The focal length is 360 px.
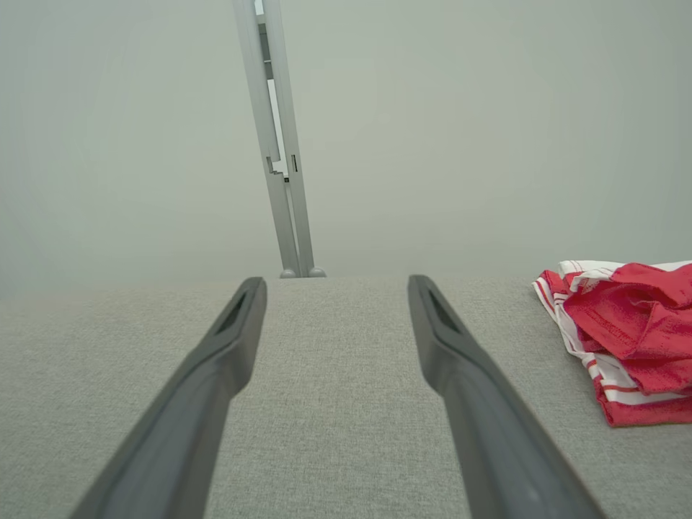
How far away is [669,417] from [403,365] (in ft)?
0.62

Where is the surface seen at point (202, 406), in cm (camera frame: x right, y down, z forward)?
(-2.8, 2.9, 6.8)

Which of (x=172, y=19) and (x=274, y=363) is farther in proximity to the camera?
(x=172, y=19)

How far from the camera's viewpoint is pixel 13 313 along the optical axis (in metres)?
0.50

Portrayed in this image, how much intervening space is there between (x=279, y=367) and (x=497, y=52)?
0.64 metres

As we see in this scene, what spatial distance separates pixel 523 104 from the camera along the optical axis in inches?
26.10

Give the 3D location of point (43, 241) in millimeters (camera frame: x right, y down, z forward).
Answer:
(-812, -47, 892)

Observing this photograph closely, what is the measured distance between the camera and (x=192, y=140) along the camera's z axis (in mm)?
745

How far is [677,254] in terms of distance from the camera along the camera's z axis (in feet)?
2.46

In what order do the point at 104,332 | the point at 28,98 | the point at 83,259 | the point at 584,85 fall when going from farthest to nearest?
the point at 83,259
the point at 28,98
the point at 584,85
the point at 104,332

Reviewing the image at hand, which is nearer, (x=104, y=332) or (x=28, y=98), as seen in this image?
(x=104, y=332)

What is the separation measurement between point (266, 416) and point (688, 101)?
2.812ft

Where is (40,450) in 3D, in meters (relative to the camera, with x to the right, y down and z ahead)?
(-0.245, 0.153, 0.263)

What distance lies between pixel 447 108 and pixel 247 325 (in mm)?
693

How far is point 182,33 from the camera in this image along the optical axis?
65.9 cm

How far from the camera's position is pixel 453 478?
23.0 centimetres

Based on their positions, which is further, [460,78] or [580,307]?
[460,78]

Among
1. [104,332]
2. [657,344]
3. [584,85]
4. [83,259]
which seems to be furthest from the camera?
[83,259]

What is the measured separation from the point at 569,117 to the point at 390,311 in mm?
545

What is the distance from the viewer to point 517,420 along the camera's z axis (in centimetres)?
6.4

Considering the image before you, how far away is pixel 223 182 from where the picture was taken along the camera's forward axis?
0.78 metres

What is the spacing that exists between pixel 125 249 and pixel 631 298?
38.78 inches

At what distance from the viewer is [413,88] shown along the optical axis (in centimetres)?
66.8
